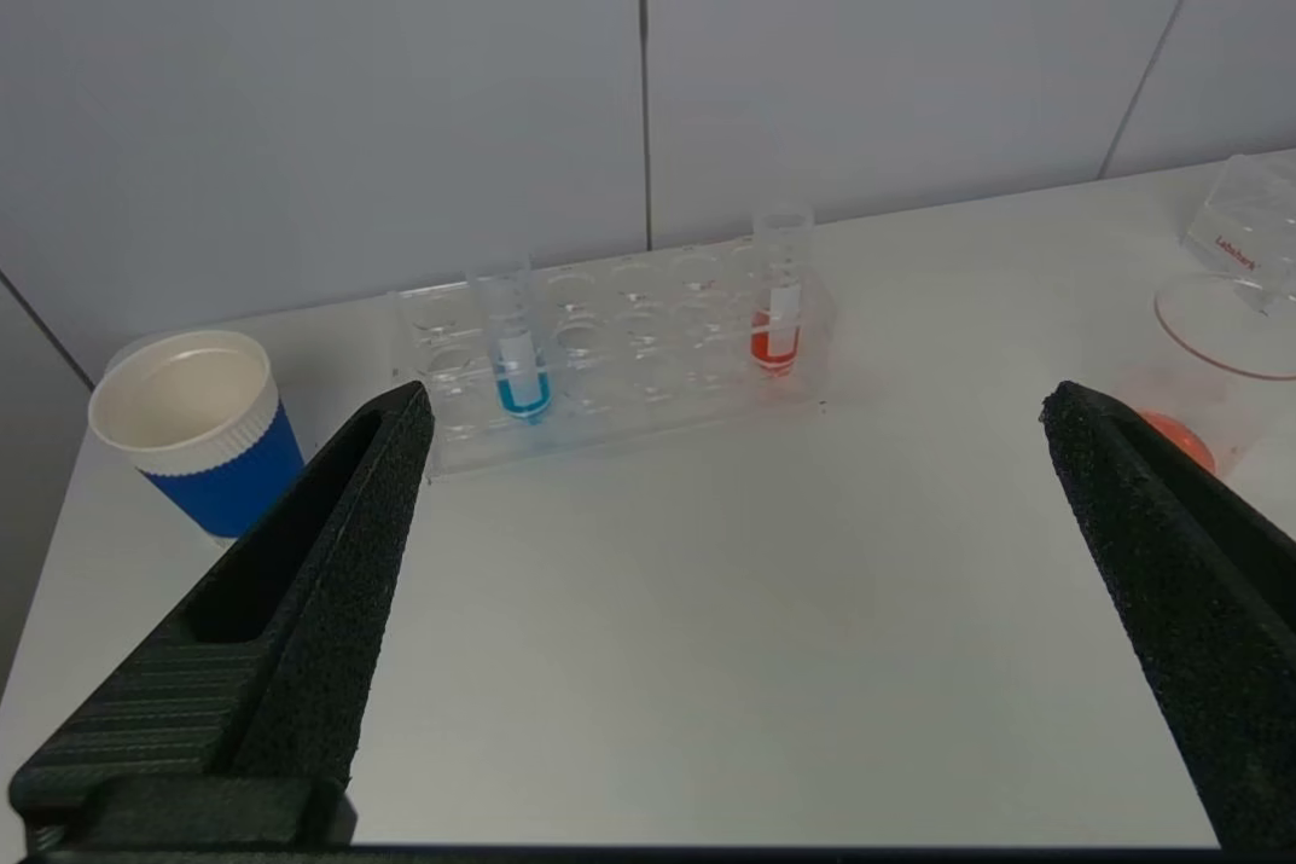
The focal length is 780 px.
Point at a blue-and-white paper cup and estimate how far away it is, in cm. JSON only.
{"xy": [185, 409], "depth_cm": 40.2}
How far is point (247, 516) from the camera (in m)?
0.394
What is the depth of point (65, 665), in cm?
38.0
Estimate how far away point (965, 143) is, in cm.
59.6
